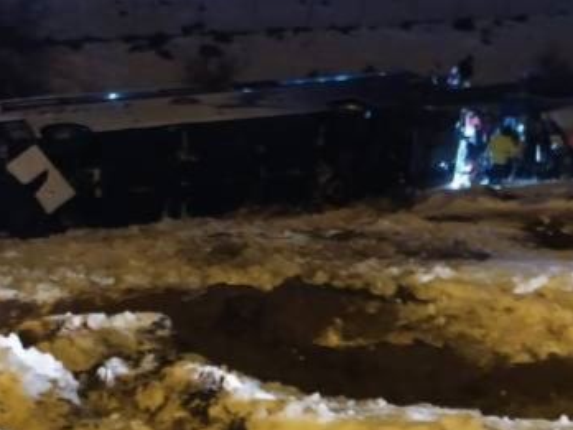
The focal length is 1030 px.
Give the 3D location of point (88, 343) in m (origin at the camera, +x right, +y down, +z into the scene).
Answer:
(-1.51, 0.98, 7.83)

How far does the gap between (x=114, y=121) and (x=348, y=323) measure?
19.8ft

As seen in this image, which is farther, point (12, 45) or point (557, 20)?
point (557, 20)

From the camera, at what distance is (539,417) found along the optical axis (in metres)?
6.49

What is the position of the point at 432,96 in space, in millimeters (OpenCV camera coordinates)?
(2053, -1671, 14443)

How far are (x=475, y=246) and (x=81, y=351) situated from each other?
4760 mm

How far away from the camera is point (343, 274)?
9.55 metres

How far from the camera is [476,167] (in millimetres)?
14947

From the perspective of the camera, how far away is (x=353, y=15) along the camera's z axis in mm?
32328

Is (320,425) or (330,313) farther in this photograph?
(330,313)

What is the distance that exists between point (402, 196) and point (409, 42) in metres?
17.3

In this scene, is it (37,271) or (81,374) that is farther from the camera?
(37,271)

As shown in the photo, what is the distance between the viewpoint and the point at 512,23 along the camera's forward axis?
106 feet

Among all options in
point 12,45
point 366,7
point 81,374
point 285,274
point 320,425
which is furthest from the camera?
point 366,7

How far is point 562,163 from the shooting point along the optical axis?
611 inches

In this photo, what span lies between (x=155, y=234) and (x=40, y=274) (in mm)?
2212

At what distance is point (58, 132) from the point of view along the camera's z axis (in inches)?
504

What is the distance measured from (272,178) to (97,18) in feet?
60.2

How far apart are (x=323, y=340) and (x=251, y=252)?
268 centimetres

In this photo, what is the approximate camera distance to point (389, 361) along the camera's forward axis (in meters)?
7.48

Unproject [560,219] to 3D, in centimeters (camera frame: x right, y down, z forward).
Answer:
(319, 6, 1196)

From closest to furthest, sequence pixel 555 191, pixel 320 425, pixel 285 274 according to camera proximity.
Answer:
pixel 320 425, pixel 285 274, pixel 555 191

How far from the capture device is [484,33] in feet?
103
